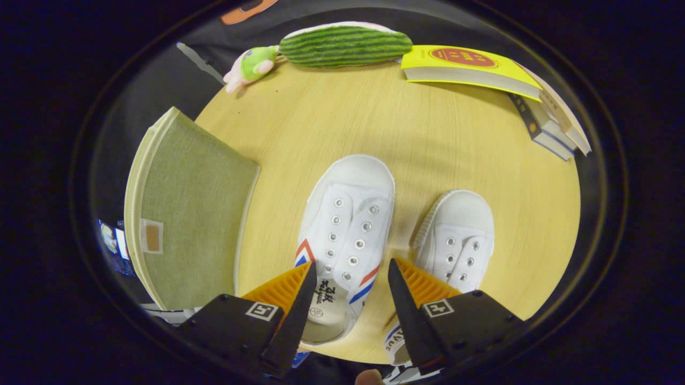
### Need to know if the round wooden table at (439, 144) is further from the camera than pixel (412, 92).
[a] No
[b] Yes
[a] No

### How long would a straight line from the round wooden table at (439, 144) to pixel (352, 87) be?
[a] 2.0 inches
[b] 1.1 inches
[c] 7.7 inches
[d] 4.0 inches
[c] 7.7 inches

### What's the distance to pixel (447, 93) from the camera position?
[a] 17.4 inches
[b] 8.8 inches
[b] 8.8 inches

